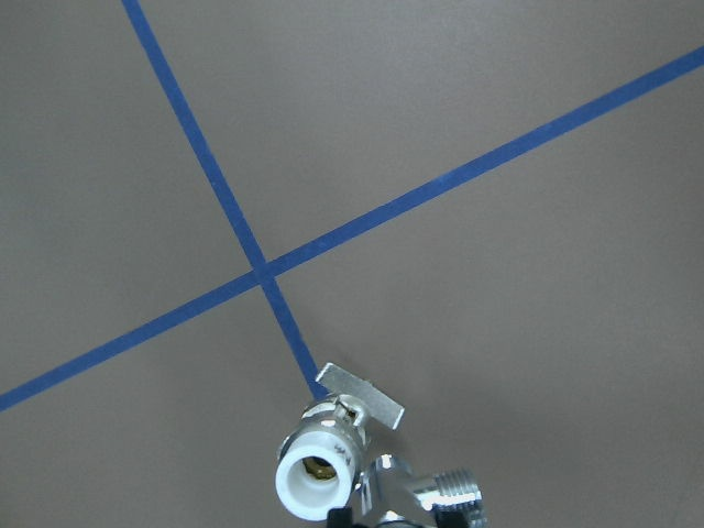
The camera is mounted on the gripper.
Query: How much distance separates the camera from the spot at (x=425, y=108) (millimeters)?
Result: Estimated at 306 millimeters.
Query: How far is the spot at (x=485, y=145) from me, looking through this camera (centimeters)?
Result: I'd estimate 30.3 centimeters.
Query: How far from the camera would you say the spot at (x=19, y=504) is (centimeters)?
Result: That's 34.1 centimeters.
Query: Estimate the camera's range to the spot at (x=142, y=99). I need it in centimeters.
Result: Looks like 32.7 centimeters.
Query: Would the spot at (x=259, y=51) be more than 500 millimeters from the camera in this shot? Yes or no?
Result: No.
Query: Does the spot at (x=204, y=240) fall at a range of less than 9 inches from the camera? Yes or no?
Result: No.
